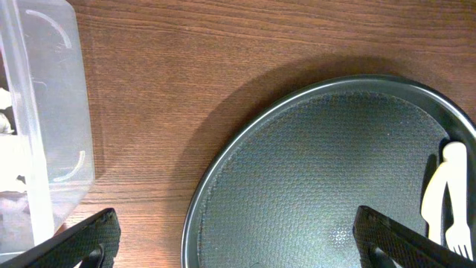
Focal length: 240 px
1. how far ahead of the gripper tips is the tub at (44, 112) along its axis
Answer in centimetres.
11.0 centimetres.
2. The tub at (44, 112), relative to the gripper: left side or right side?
Left.
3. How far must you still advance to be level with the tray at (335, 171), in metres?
0.151 metres.
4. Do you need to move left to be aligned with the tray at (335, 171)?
No.
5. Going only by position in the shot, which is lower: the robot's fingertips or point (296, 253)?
Point (296, 253).
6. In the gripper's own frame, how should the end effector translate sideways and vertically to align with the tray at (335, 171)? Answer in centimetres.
Right by 10.8 centimetres, then down by 8.2 centimetres.
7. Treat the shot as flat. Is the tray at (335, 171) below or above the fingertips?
Above.
